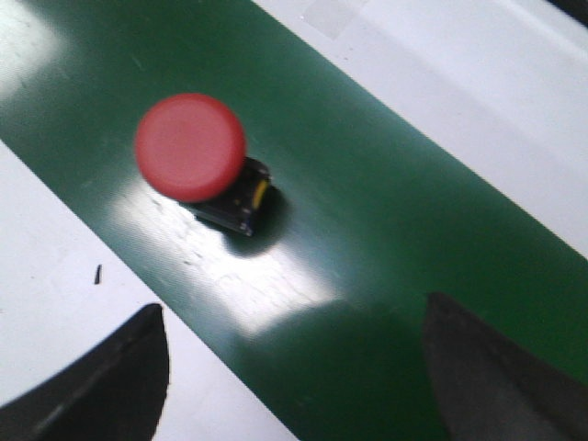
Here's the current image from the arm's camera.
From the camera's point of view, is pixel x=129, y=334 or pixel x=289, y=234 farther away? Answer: pixel x=289, y=234
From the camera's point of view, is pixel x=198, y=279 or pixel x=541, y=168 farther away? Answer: pixel x=541, y=168
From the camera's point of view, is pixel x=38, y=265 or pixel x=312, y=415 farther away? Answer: pixel x=38, y=265
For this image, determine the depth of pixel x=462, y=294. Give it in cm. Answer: about 20.7 centimetres
